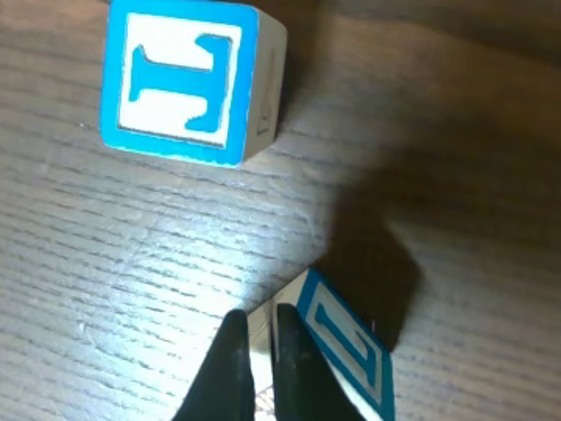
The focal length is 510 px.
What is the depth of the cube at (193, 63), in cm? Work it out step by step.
Physical size ≈ 3.0 cm
Opposite edges: (183, 159), (201, 0)
Size in pixels = sqrt((201 - 183)^2 + (159 - 0)^2) = 160 px
Distance = focal length * physical size / size in pixels = 510 * 3.0 / 160 = 9.6 cm
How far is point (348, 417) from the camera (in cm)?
5.8
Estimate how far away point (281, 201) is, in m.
0.126
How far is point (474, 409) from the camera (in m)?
0.122
